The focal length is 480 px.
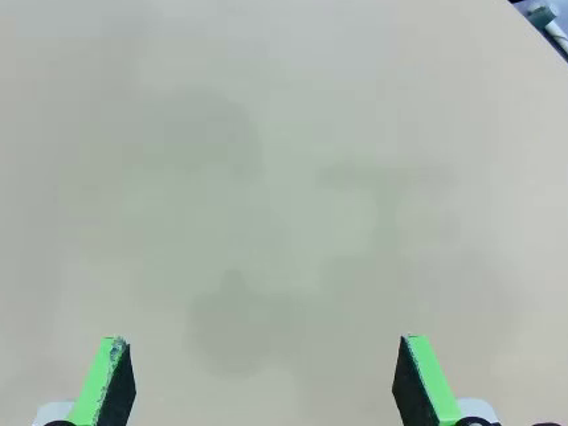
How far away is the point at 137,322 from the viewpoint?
9.70 inches

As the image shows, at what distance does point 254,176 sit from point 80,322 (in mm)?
127

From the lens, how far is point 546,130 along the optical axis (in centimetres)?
32.7

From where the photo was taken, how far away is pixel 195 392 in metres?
0.249

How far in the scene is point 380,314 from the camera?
279 mm

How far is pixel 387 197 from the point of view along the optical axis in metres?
0.288

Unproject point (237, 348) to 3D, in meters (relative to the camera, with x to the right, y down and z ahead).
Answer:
(-0.025, 0.075, 0.257)

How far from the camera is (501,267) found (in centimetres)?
30.2

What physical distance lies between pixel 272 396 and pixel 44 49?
24.5 cm

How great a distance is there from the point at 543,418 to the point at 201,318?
0.864 ft

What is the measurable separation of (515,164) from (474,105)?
5.2 centimetres

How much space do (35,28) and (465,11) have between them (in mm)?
301

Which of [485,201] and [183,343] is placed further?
[485,201]

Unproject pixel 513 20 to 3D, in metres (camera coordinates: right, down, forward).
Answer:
(0.186, -0.153, 0.334)

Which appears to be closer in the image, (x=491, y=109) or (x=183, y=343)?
(x=183, y=343)

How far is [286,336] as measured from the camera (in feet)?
0.867

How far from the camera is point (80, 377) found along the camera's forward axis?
23.5cm

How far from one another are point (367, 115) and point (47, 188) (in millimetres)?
195

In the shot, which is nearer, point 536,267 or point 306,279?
point 306,279

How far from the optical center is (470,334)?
29.2 cm

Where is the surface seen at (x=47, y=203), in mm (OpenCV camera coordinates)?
(-130, -6, 242)
